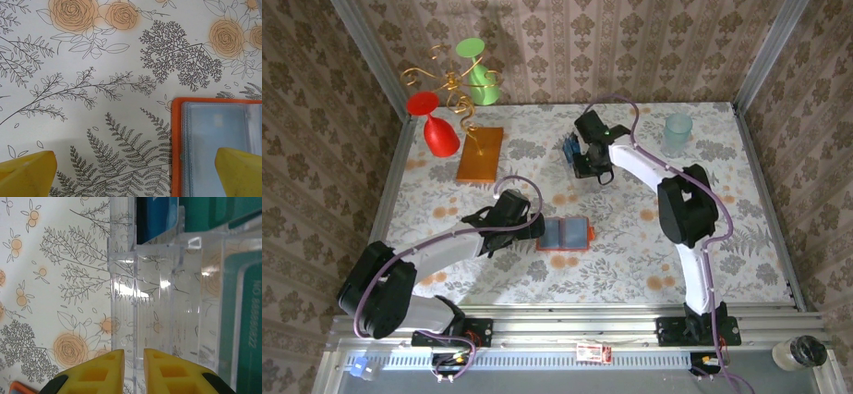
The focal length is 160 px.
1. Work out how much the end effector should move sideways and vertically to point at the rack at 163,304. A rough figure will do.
29 millimeters right and 2 millimeters up
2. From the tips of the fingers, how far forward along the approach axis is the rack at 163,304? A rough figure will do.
61 millimeters
